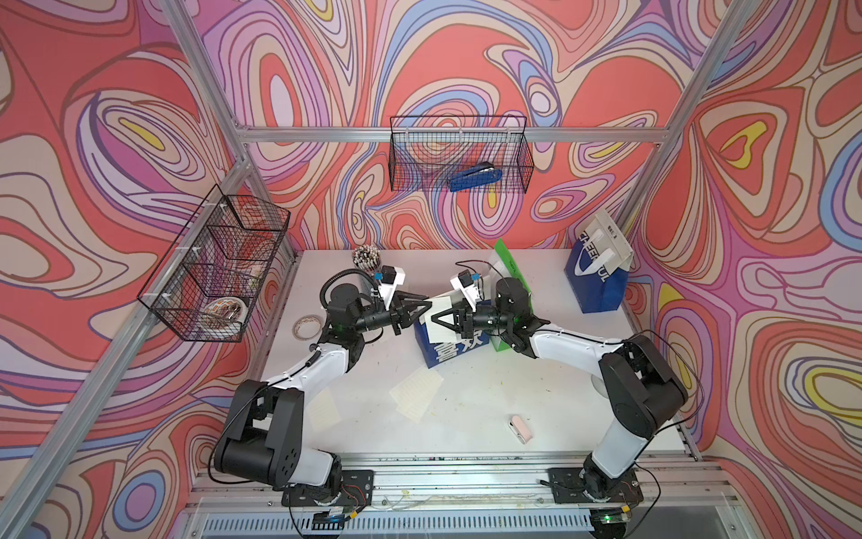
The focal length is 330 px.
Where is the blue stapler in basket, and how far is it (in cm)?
(485, 173), 90.5 cm
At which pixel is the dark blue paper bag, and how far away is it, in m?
(593, 284), 0.958 m
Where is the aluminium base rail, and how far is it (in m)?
(464, 495), 0.743 m
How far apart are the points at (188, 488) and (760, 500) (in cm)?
123.7
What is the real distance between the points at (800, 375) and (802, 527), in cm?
28.3
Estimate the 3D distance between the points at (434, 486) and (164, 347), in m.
0.662
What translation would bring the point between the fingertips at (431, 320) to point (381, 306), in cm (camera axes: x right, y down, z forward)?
-10.9, -3.7, -6.4
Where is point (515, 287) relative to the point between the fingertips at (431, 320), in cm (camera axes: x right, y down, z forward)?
18.0, -7.9, -9.6
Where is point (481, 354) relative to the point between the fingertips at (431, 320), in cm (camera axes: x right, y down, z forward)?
14.1, 11.5, 14.7
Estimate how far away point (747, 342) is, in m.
0.701
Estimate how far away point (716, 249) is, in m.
0.775
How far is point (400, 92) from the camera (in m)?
0.851
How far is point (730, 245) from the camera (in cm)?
73.5
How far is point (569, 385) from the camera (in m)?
0.908
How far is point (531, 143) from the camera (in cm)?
96.0
